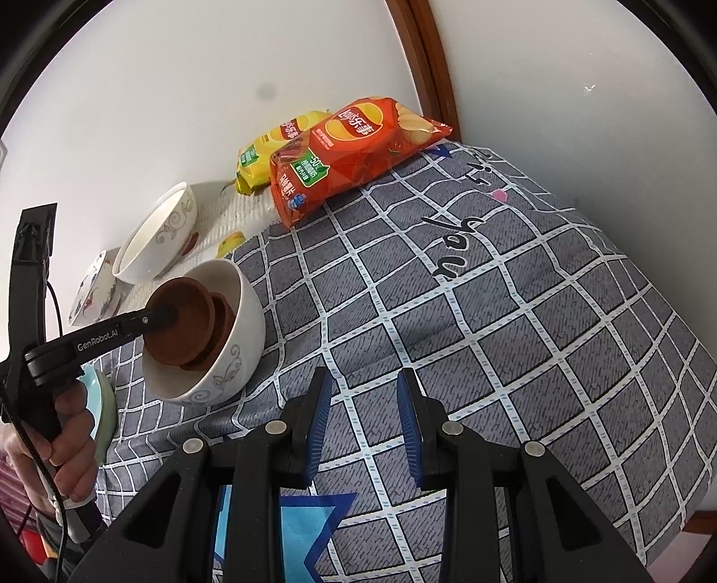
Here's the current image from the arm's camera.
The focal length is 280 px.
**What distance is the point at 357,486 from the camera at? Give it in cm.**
About 14 cm

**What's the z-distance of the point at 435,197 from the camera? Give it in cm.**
About 23 cm

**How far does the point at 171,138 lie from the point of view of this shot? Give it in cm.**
About 33 cm

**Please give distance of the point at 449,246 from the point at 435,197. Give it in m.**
About 0.07 m

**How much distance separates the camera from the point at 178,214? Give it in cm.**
About 31 cm

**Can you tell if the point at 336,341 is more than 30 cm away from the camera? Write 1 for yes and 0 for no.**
0

